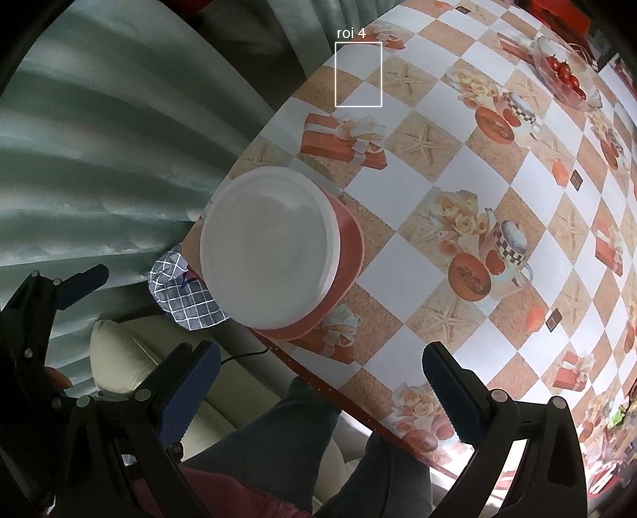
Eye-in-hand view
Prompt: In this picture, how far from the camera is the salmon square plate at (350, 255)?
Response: 20.5 cm

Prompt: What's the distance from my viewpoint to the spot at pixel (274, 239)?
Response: 23.5 cm

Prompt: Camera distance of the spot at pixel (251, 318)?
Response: 19.9 cm

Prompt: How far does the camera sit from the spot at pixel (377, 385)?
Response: 23.7 cm

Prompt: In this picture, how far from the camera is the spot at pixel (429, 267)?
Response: 21.6 cm

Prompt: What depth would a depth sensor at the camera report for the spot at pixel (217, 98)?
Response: 41.6 cm

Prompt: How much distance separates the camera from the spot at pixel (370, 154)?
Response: 21.9 cm

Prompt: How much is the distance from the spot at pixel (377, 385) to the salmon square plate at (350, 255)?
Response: 14.4 cm

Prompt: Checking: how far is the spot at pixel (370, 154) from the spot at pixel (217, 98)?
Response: 44.1 cm

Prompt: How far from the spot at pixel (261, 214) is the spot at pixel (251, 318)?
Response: 9.8 cm

